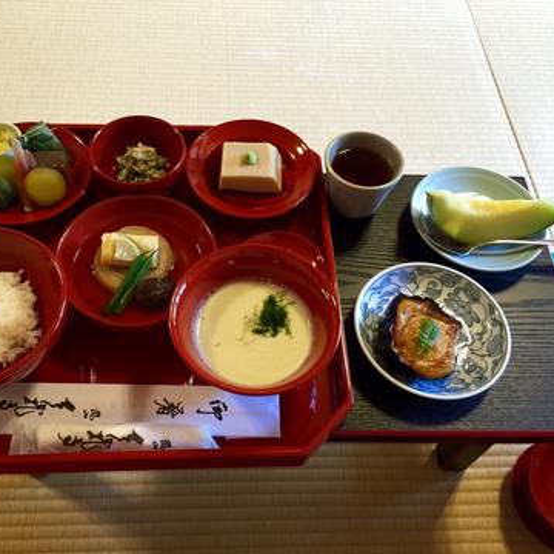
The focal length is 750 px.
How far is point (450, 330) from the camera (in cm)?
61.9
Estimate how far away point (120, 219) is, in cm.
65.1
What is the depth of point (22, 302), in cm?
58.6
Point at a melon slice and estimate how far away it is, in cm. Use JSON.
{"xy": [491, 216], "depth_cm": 65.9}
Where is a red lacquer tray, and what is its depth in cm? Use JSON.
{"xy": [142, 368], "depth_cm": 59.7}
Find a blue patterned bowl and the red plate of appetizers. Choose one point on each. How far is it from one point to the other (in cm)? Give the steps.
Blue patterned bowl: at (454, 302), depth ≈ 65.3 cm
Red plate of appetizers: at (17, 211), depth ≈ 65.1 cm
Difference in the image plane ≈ 39.1 cm
Depth difference = 65.3 - 65.1 = 0.2 cm
Total distance = sqrt(difference in the image plane^2 + depth difference^2) = sqrt(39.1^2 + 0.2^2) = 39.1 cm
